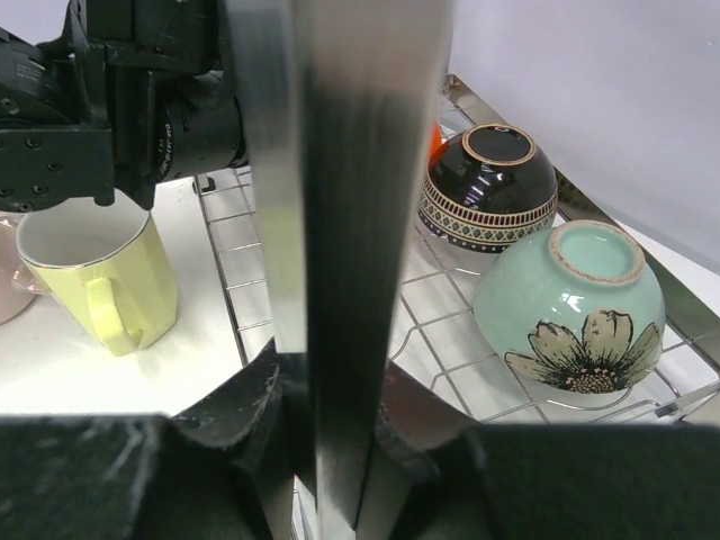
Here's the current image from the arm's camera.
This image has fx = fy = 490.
Estimate how far from the lens the rack at (421, 326) is. Spell it out. -> Thirty-eight centimetres
Is the separation between the point at (77, 344) and the camera under 59 centimetres? -> Yes
checking depth order, the point at (178, 302) or the point at (468, 105) nearer the camera? -> The point at (178, 302)
Compared with the point at (9, 246), is the point at (113, 52) closer to the camera? -> Yes
how far away is the point at (460, 424) from the camera in this shot
Spell it out. -> Eight centimetres
Can you tell how far the point at (477, 401) is from the camera? Spell it out. -> Thirty-four centimetres
